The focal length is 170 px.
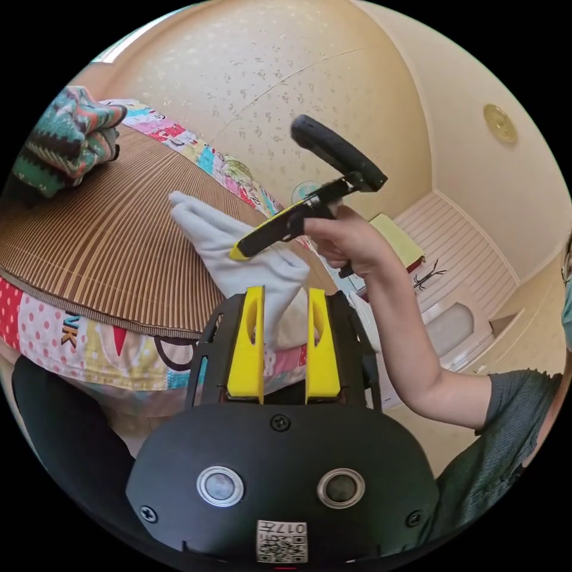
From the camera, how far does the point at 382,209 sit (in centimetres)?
247.0

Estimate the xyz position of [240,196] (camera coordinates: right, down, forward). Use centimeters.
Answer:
(-29.8, -59.8, 94.6)

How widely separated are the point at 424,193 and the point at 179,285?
4.078m

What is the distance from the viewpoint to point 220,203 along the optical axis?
64.6cm

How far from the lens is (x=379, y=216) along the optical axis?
253.0cm

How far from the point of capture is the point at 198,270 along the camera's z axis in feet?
1.109

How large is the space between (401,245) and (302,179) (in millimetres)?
1786

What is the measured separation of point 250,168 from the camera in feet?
4.715

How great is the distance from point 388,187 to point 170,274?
305.9cm

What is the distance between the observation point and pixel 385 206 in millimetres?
2425

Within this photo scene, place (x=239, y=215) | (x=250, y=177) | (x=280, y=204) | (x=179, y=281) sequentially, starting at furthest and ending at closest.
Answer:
(x=280, y=204)
(x=250, y=177)
(x=239, y=215)
(x=179, y=281)

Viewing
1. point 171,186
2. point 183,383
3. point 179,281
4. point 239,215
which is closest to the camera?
point 183,383

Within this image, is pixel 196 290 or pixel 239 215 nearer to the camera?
pixel 196 290

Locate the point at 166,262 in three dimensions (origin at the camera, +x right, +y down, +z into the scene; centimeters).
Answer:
(-23.4, -5.6, 27.4)

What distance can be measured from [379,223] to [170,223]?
302.7cm

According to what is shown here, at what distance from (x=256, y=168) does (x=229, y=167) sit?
49.5 cm

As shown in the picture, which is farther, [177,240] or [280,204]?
[280,204]

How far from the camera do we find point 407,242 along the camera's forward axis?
7.161 feet

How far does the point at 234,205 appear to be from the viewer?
759 mm

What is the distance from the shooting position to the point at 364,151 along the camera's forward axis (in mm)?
1522

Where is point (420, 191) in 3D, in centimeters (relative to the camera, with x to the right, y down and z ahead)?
(256.7, -191.5, 226.8)

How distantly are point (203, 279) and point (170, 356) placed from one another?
18.3 cm

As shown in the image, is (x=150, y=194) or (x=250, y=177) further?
(x=250, y=177)
